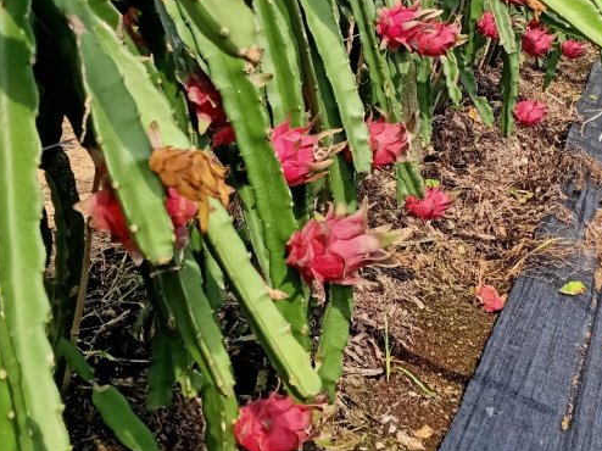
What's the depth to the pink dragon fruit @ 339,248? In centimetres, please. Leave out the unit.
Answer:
101.3
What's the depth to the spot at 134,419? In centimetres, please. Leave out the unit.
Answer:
98.9
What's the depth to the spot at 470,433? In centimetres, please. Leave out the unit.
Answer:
132.7
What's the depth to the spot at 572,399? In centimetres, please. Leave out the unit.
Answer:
142.3
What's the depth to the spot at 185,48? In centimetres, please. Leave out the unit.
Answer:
100.4
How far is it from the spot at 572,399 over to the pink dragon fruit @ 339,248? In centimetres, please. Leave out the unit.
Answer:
58.9
